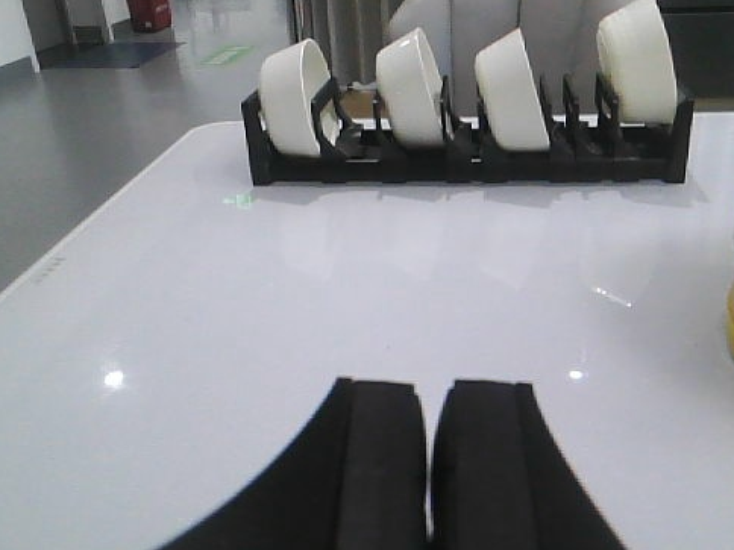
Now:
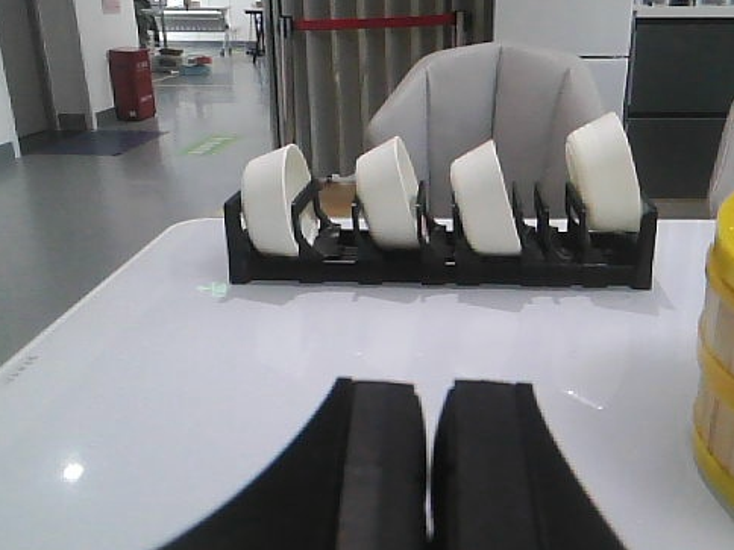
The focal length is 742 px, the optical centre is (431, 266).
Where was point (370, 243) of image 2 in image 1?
[394, 142]
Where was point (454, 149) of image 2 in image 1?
[478, 41]
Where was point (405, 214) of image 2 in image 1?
[429, 110]
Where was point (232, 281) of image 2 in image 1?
[255, 182]
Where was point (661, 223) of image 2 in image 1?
[697, 116]
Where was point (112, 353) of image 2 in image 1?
[139, 255]
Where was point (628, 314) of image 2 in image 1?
[660, 208]
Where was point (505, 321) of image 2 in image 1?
[533, 218]
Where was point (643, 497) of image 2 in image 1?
[675, 385]
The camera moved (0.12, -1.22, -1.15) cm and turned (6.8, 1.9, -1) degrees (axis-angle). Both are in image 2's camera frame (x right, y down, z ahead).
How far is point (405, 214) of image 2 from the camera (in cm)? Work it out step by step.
Match in image 1: (429, 110)
Lens distortion: small
With the camera's turn undone = (429, 110) rotated by (-6.8, -1.9, 1) degrees = (407, 200)
Shift in y = 200 - 214 = -14 px
Pixels from centre = 200 - 266 = -66 px
Depth = (focal length * move down - pixels from centre * move ahead) / shift = (742 * (-1.22) - (-66) * (-1.15)) / (-14) = (-905.24 - 75.9) / (-14) = -981.14 / (-14) = 70.1 cm
